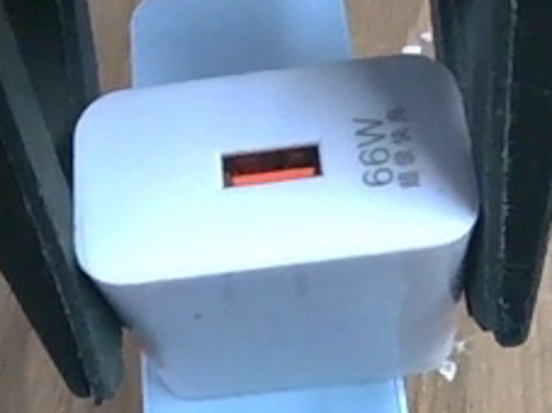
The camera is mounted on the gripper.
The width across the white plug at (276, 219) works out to 5 centimetres.
